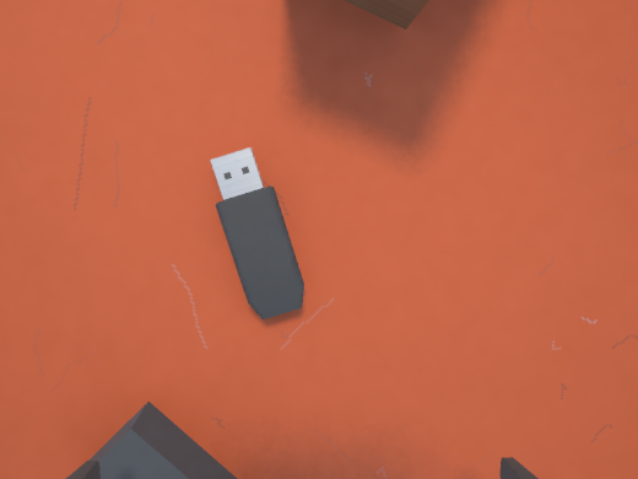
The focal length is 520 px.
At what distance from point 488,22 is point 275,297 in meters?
0.099

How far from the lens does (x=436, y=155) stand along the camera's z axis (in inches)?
6.12

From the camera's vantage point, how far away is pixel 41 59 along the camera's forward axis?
0.483 feet

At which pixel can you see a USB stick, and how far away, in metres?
(258, 236), 0.149 metres

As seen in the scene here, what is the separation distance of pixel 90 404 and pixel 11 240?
0.182ft

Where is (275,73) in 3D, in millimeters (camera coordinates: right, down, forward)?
(-12, -47, 150)

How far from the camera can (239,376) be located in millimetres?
162

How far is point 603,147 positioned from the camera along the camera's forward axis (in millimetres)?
157

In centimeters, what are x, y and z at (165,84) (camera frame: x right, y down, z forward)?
(-4.4, -4.4, 15.0)

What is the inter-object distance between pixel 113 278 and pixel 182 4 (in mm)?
81

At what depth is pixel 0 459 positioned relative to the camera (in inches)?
6.41

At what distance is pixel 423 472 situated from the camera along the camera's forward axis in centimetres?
16.9

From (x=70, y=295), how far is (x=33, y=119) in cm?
5.2

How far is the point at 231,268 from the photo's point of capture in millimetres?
157

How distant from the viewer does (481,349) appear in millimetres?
164
